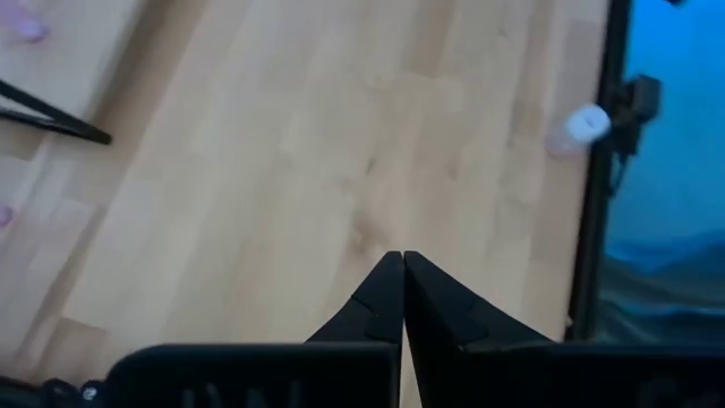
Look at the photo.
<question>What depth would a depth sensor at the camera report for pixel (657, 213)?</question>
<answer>120 centimetres.</answer>
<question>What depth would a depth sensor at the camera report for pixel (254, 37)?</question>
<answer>42 centimetres.</answer>
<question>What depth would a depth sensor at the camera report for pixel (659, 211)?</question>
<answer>120 centimetres.</answer>
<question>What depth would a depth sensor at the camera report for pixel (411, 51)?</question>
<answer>43 centimetres.</answer>
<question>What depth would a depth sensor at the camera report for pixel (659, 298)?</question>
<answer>101 centimetres.</answer>
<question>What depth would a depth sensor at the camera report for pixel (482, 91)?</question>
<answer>42 centimetres.</answer>
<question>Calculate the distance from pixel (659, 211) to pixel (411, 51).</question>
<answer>122 centimetres.</answer>
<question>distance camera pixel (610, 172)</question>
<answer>40 centimetres.</answer>
